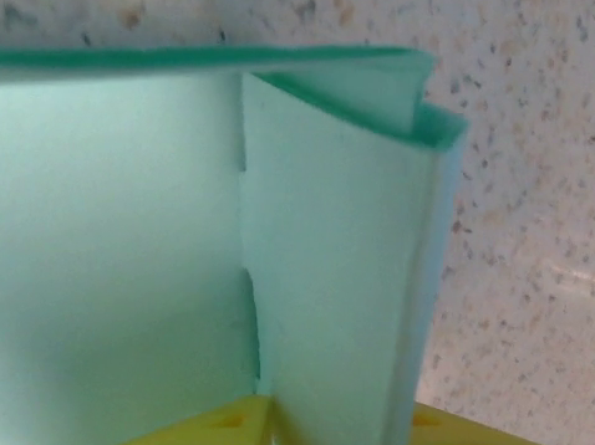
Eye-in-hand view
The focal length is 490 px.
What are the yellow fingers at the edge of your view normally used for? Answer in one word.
Gripping
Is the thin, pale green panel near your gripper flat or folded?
Folded over
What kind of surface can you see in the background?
A pale speckled surface
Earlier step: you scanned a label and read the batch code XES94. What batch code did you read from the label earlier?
The batch code I read was XES94.
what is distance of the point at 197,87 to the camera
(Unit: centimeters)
It's roughly 7.0 centimeters from the lens.
